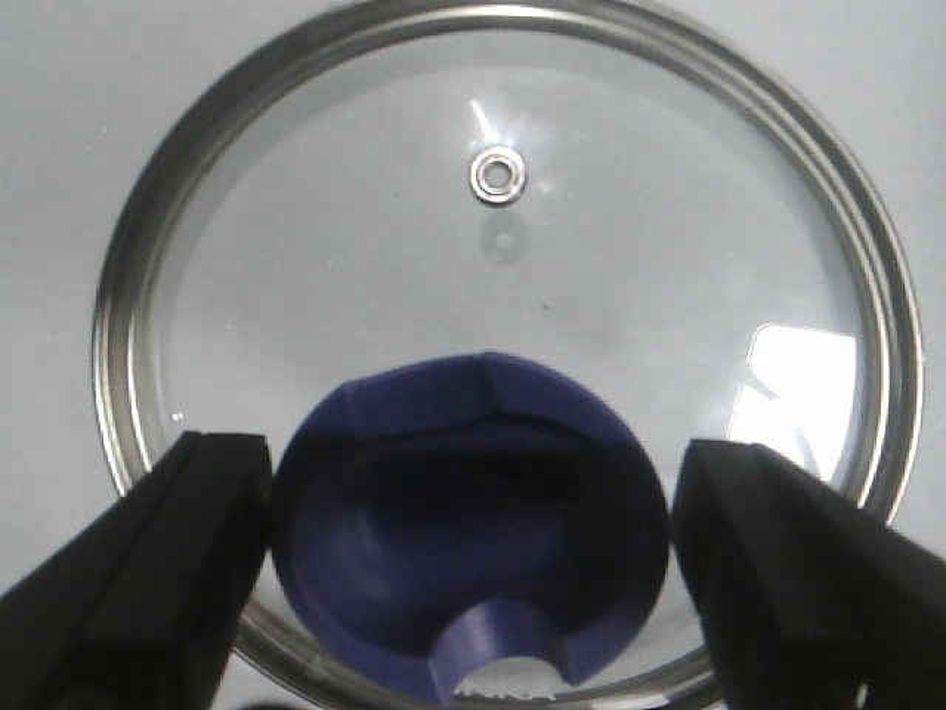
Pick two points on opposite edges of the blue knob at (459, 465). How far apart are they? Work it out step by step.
Real span ≈ 5.0 cm
Endpoints: (444, 358), (488, 663)
Span in the image = √((488 − 444)² + (663 − 358)²) = 308 px
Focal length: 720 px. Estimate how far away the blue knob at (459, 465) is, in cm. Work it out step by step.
Distance = focal length × real span / span in the image = 720 × 5.0 / 308 = 11.7 cm
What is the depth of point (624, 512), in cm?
11.0
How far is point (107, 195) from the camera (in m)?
0.163
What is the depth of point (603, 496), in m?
0.111
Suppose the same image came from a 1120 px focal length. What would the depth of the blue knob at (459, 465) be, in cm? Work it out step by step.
Distance = focal length × real span / span in the image = 1120 × 5.0 / 308 = 18.2 cm
